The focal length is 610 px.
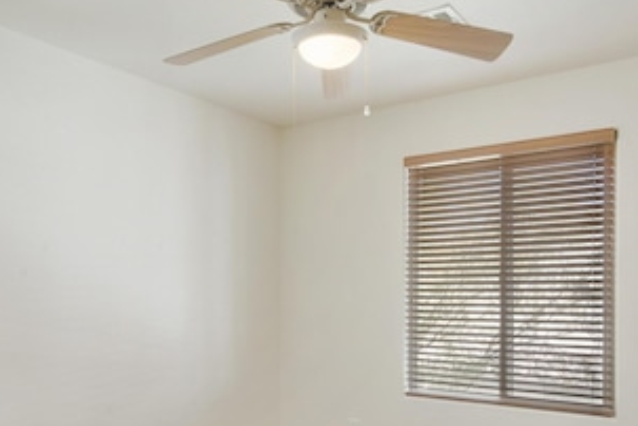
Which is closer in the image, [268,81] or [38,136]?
[38,136]

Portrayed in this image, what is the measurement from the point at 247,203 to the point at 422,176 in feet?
3.94

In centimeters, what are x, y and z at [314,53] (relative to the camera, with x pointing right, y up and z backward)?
(-2, 50, -208)

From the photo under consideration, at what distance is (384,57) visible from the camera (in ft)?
10.8

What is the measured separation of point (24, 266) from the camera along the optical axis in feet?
9.38

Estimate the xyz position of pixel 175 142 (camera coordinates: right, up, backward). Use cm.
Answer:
(-88, 41, -378)

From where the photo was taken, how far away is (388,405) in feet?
12.8

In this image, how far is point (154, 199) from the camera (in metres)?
3.59

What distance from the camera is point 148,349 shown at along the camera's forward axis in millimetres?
3433

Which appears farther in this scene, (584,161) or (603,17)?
(584,161)

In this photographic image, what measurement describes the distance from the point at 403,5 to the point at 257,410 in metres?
2.79

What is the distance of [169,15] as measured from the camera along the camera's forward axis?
2.79m

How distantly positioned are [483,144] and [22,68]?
252 centimetres

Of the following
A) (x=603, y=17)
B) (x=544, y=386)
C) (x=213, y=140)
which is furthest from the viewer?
(x=213, y=140)

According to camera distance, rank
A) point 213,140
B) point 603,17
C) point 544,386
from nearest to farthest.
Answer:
point 603,17 < point 544,386 < point 213,140

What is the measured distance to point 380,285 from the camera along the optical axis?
13.3 feet

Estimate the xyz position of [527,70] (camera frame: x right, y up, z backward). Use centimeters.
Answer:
(113, 75, -353)

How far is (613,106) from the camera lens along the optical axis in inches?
133

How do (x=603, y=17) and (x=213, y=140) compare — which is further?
(x=213, y=140)

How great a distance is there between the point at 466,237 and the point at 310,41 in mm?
2105

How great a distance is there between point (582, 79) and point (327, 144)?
166 cm

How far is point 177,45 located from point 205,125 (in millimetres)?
930

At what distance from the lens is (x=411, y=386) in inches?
153
